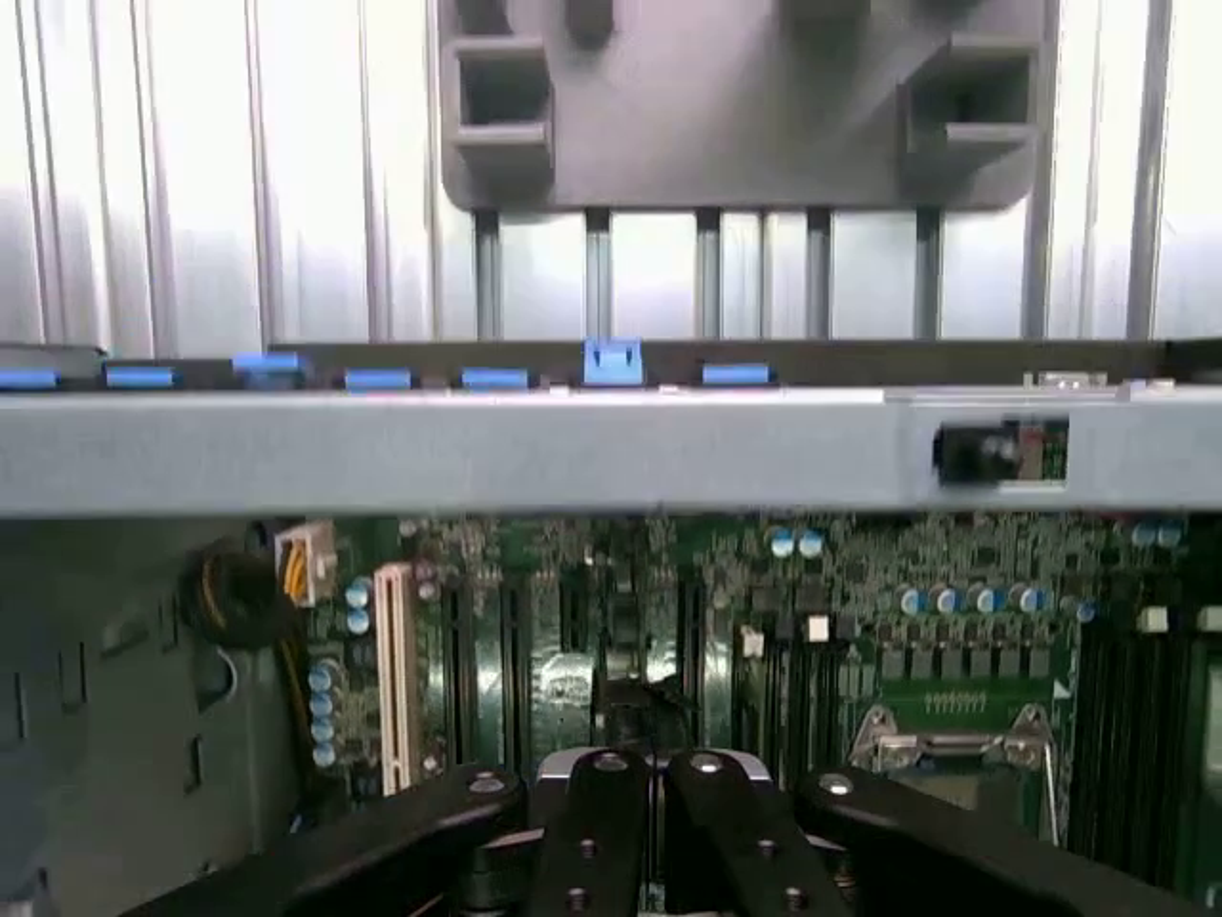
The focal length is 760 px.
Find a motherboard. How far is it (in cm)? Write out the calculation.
Position in the image: (905, 648)
Edges: (310, 655), (1078, 677)
Size in the image = sqrt((1078 - 310)^2 + (677 - 655)^2) = 768 px
True size: about 27.4 cm
Depth = focal length * true size / size in the image = 760 * 27.4 / 768 = 27.1 cm
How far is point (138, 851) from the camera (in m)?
0.185
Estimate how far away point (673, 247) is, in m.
0.272
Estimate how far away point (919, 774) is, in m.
0.269
